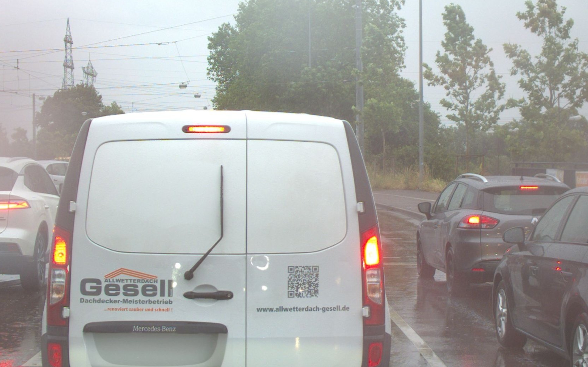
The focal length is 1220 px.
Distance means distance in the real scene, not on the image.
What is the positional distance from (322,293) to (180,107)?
1118 millimetres

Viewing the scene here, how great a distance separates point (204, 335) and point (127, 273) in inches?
18.5

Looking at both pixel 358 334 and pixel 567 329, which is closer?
pixel 358 334

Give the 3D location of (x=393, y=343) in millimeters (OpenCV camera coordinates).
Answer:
(478, 768, 5853)

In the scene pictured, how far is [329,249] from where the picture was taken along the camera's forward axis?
5801mm

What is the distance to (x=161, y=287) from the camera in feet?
18.9

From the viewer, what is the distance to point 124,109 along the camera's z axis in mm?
5759

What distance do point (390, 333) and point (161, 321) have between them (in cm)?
110

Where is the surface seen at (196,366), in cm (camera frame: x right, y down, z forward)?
(-46, 86, 571)

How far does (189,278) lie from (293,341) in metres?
0.57

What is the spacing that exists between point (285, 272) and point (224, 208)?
42 centimetres

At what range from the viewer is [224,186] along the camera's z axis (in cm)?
578

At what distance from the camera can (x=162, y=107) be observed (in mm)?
5813

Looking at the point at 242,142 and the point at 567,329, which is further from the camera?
the point at 567,329

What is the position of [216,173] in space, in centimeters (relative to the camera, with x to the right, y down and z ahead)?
(-37, -5, 580)

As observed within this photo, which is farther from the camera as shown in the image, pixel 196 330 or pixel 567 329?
pixel 567 329

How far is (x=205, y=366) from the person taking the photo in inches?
225

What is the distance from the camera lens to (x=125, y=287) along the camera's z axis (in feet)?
18.9

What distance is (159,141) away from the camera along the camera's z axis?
19.2 feet

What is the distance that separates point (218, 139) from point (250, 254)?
91 centimetres

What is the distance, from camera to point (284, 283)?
5.80 metres
